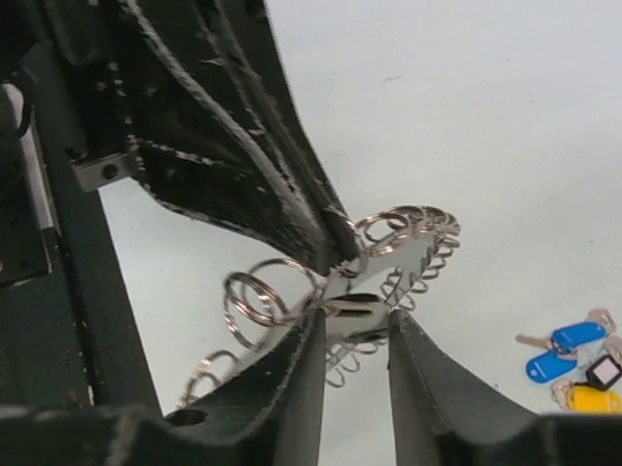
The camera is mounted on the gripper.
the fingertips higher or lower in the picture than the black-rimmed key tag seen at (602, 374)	higher
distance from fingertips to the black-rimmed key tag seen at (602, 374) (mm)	356
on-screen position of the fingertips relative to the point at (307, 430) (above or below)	above
